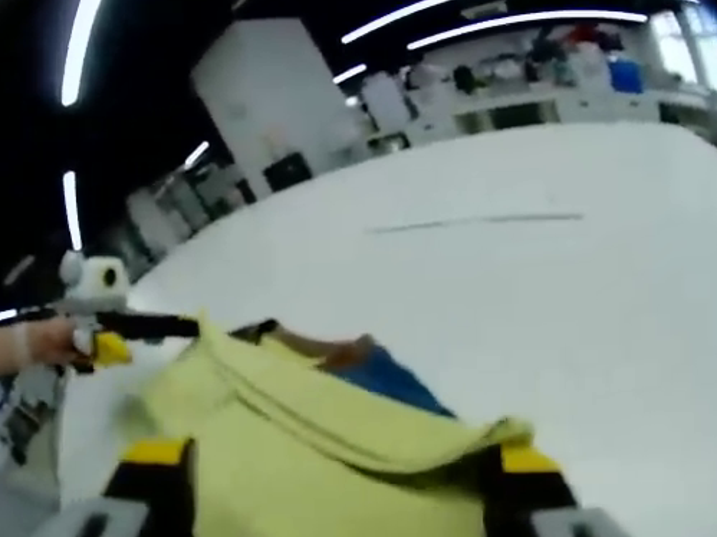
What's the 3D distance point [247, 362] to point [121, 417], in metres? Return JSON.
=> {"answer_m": 0.23}
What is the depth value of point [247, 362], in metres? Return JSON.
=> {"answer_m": 0.23}
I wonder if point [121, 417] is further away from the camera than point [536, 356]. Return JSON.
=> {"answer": true}
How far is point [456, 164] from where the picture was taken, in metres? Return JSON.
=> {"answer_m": 0.58}
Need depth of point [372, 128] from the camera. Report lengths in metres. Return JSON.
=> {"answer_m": 2.39}
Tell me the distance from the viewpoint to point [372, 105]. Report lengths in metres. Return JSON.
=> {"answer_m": 2.17}
